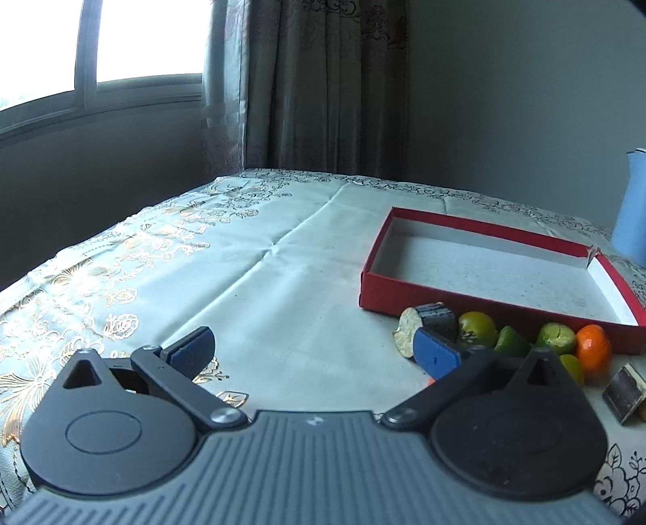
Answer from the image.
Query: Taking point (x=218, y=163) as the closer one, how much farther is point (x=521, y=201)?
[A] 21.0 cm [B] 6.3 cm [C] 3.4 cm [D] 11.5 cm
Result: [A] 21.0 cm
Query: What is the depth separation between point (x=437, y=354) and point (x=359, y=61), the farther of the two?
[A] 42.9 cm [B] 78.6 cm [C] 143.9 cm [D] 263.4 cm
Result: [B] 78.6 cm
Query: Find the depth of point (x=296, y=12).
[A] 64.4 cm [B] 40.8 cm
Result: [A] 64.4 cm
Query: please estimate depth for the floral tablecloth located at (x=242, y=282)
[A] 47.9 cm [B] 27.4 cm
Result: [B] 27.4 cm
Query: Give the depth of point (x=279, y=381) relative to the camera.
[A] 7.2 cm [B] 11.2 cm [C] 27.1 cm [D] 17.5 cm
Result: [D] 17.5 cm
